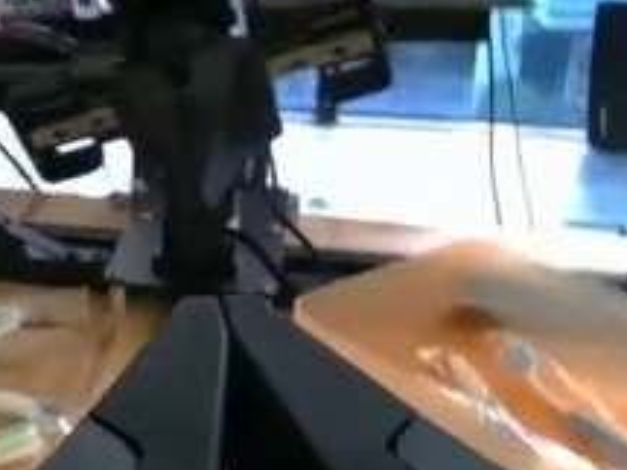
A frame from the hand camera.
Give me the range from the camera to the spot at (348, 188).
A. 334mm B. 718mm C. 3317mm D. 1543mm
=> C.
Tell me how far into the scene the spot at (523, 164) sits, measured from the camera.
A. 1942mm B. 3665mm
=> B.
In this image, is the spot at (94, 360) over 800mm away from the camera?
A. No B. Yes
=> A.
Depth estimate for the spot at (281, 372), please.
A. 84mm B. 192mm C. 55mm D. 127mm
=> A.
At what distance from the camera does the spot at (13, 325) appear?
A. 1327mm B. 629mm
=> B.
How far back from the lens is the spot at (45, 232)?
A. 1378mm B. 231mm C. 418mm D. 759mm
=> D.
Next, the distance between the spot at (281, 372) and the spot at (45, 232).
A. 710mm B. 1221mm
=> A.
How far back from the lens is the spot at (42, 296)?
A. 664mm B. 937mm
=> A.
